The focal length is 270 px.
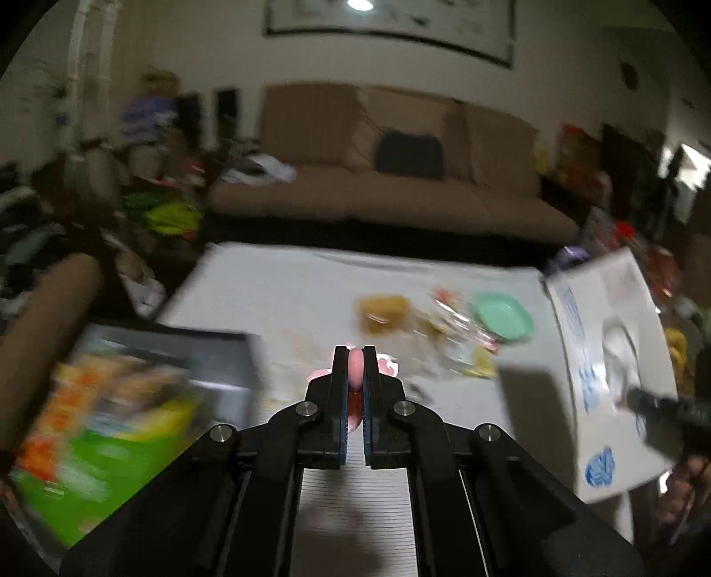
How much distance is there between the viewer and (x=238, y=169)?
1075mm

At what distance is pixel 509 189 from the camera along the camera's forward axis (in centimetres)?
141.4

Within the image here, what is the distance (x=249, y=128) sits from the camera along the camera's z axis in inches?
58.68

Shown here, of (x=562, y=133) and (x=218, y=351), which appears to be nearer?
(x=218, y=351)

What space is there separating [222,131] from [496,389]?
192.3 centimetres

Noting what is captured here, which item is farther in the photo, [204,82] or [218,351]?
[204,82]

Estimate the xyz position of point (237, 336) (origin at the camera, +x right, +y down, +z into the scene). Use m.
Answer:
(-0.132, 0.057, 0.290)

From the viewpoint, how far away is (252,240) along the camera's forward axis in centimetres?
111.9

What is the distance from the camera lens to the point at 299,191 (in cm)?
104.5

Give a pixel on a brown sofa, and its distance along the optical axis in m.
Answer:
(391, 195), 1.079 m

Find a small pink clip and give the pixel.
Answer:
(355, 370)

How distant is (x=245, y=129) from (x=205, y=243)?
84.9 centimetres

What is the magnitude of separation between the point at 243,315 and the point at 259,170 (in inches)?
33.42

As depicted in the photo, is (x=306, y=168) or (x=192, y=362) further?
(x=306, y=168)

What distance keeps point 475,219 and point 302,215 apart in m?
0.725

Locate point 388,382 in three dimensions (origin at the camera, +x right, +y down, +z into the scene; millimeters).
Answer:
(13, 35, 97)

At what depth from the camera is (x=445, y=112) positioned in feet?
4.241

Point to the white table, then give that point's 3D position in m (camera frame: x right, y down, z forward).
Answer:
(310,302), at (-0.079, 0.029, 0.511)

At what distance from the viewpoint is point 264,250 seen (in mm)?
632

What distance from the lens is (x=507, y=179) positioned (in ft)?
4.586
